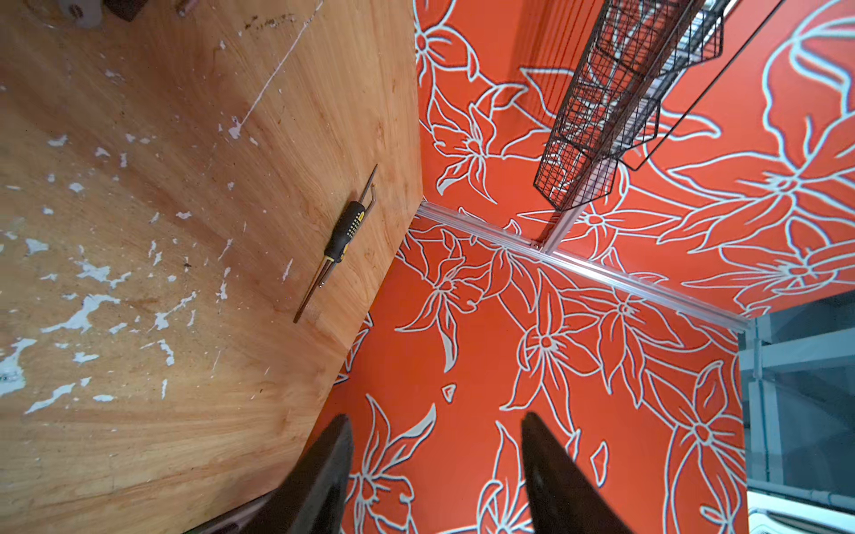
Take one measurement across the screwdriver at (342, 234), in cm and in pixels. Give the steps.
Actual size ~ 24.8 cm
Opposite edges: (293, 320), (372, 183)
Size in pixels = sqrt((372 - 293)**2 + (320 - 183)**2) = 158 px
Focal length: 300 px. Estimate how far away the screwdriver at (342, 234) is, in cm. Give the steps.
Depth = focal length * actual size / size in pixels = 300 * 24.8 / 158 = 47.1 cm
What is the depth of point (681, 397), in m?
0.732
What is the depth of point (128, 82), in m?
0.179
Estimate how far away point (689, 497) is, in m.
0.648
